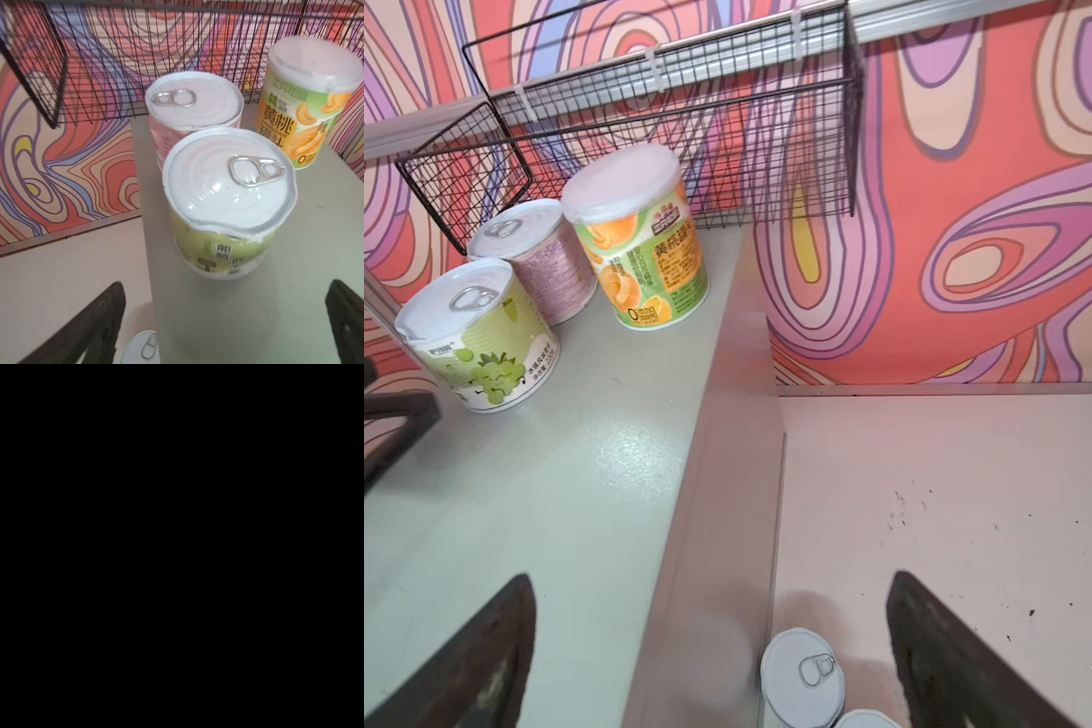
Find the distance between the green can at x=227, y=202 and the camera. 10.2 cm
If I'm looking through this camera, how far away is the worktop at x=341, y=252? 13.7 cm
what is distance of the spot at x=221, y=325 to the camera 12.2 cm
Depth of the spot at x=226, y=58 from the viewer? 38.3 cm
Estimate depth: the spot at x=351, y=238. 14.1 cm
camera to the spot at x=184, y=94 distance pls 16.3 cm
